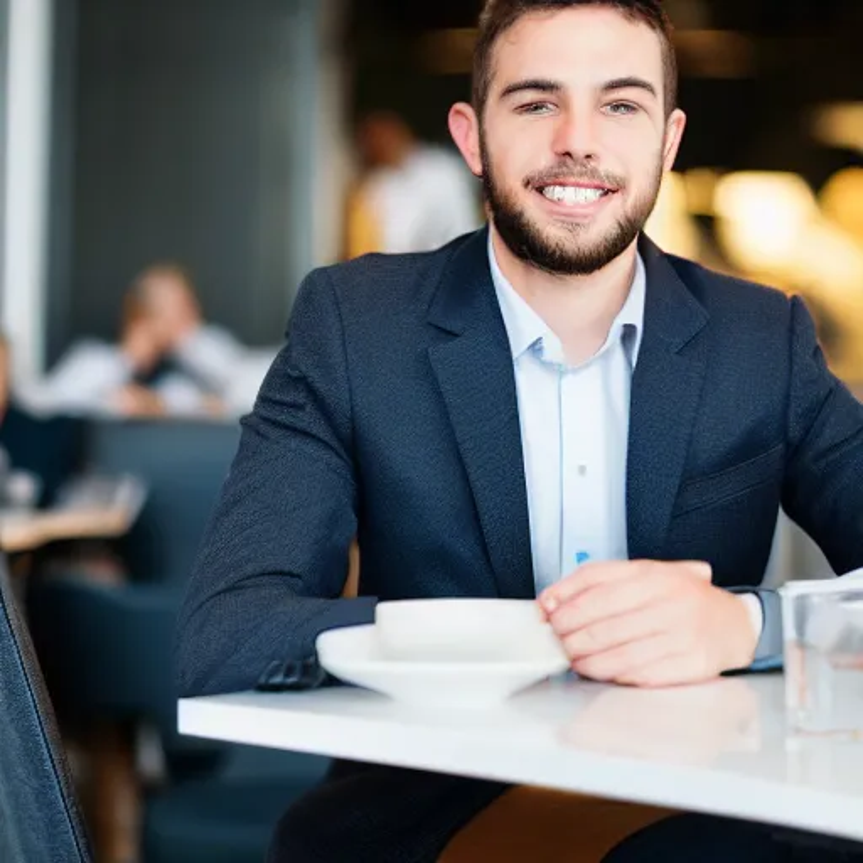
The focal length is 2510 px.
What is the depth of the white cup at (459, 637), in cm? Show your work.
Edge pixels: (376, 626), (555, 635)
True span: about 10.0 cm
Span in pixels = sqrt((555 - 376)^2 + (635 - 626)^2) = 179 px
Distance = focal length * true span / span in pixels = 2510 * 10.0 / 179 = 140.2 cm
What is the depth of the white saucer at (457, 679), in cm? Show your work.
Edge pixels: (321, 634), (558, 674)
True span: about 13.2 cm
Span in pixels = sqrt((558 - 321)^2 + (674 - 634)^2) = 240 px
Distance = focal length * true span / span in pixels = 2510 * 13.2 / 240 = 138.1 cm
